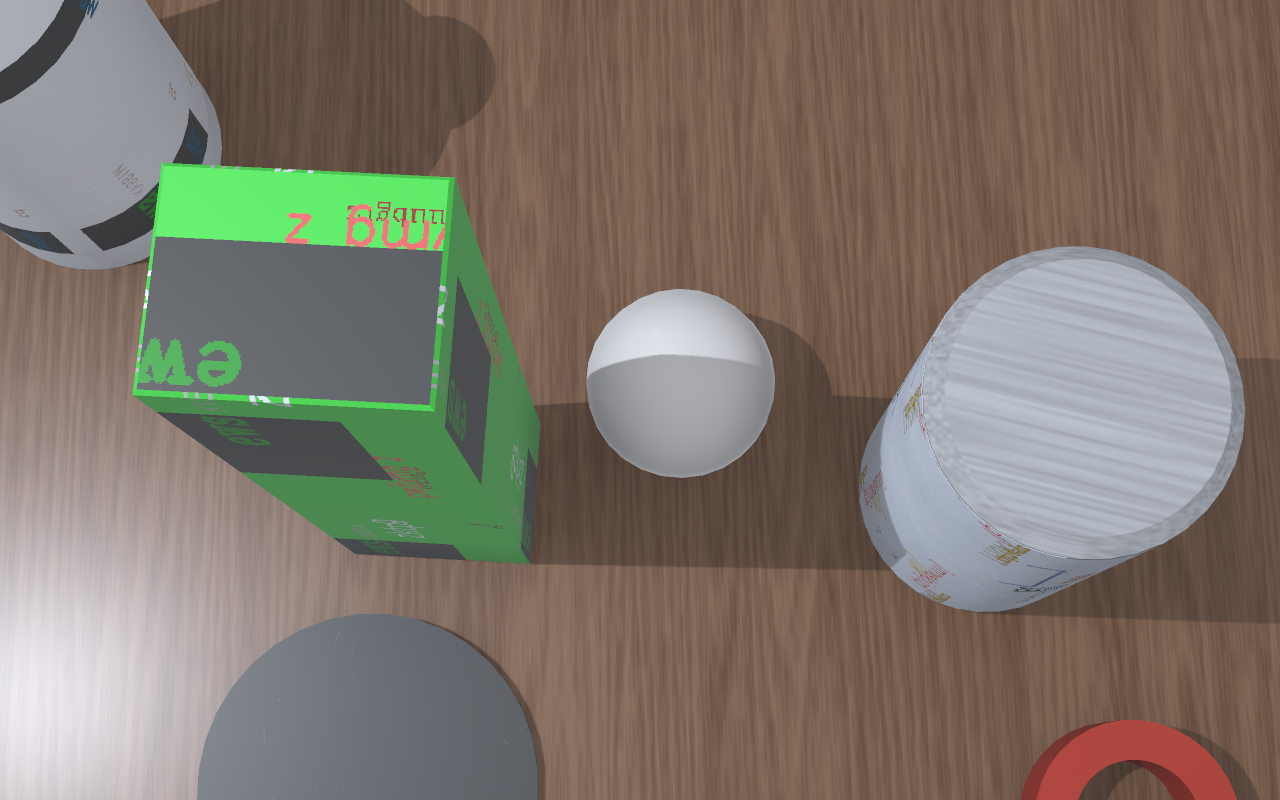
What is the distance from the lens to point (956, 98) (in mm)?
485

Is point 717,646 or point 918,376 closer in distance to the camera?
point 918,376

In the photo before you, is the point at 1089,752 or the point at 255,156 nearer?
the point at 1089,752

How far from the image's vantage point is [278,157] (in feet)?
1.585

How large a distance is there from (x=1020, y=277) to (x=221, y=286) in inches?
6.52

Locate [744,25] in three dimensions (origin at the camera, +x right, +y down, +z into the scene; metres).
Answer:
(0.031, -0.110, 0.490)

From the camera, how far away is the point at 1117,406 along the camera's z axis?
0.340 metres

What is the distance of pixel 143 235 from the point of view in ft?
1.520

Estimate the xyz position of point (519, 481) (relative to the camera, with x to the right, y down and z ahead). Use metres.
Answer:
(-0.030, 0.020, 0.411)

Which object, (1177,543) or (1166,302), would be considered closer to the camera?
(1166,302)

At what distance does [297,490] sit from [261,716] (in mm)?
118

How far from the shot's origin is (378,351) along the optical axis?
264 millimetres

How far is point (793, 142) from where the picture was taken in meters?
0.482

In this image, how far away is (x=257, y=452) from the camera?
309mm

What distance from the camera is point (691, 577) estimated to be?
1.495ft

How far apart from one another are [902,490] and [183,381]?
0.183 metres

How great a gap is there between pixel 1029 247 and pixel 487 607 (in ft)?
0.599
